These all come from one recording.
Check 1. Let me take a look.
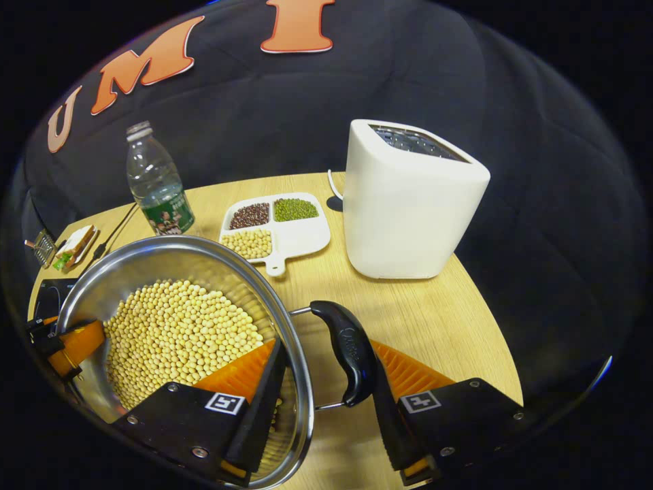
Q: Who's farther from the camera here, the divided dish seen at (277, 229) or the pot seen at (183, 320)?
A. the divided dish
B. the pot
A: A
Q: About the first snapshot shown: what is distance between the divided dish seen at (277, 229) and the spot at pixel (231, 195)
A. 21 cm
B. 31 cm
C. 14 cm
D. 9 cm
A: A
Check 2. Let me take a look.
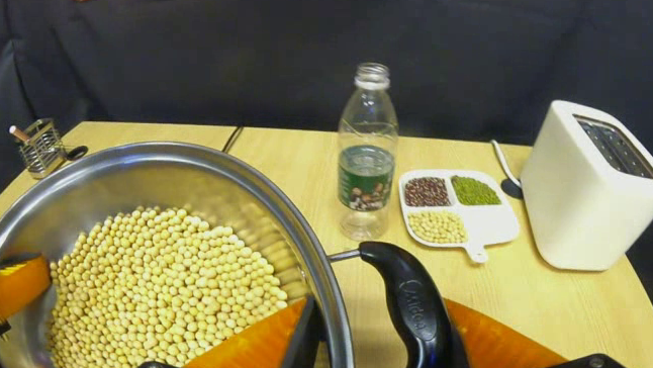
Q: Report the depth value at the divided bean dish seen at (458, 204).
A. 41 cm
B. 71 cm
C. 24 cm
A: A
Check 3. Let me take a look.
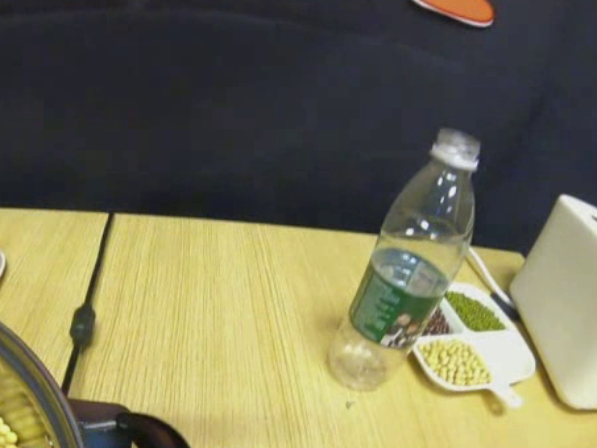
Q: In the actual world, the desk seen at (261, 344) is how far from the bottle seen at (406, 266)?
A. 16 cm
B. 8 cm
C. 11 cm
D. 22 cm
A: A
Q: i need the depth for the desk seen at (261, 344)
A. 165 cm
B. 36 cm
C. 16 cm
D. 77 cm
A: B
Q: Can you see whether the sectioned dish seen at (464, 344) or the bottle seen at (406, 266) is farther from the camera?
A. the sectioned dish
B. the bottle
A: A
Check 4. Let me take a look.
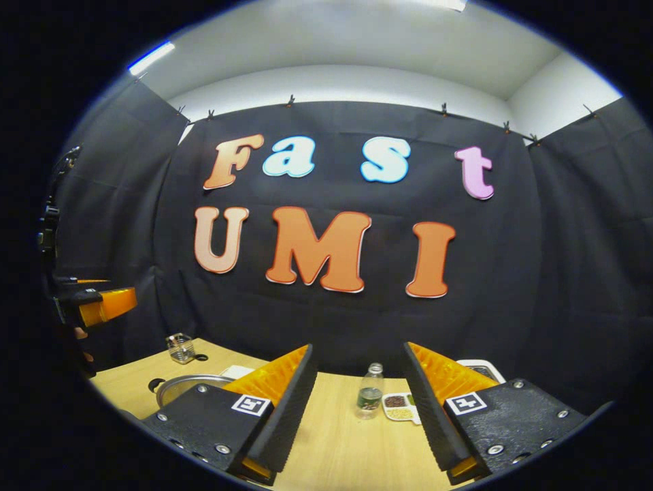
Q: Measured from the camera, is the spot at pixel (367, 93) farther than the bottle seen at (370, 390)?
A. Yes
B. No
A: A
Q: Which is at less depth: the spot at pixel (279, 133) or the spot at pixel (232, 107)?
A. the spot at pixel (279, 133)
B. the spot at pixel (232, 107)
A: A
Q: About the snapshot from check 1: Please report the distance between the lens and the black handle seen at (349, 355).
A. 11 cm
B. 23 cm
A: A
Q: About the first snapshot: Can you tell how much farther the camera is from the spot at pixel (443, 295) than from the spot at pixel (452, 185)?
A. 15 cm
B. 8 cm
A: B
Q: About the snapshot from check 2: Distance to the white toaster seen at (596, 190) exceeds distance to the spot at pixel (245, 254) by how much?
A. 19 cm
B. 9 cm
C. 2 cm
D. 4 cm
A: D
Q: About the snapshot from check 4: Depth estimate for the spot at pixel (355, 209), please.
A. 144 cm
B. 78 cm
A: B
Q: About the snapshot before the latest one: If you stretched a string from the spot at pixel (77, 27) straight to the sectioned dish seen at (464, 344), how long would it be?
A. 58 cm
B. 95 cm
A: A
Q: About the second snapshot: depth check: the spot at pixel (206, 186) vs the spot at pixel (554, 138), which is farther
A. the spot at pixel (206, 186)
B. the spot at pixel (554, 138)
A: B
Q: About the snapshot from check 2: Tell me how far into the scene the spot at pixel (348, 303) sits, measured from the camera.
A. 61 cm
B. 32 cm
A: B
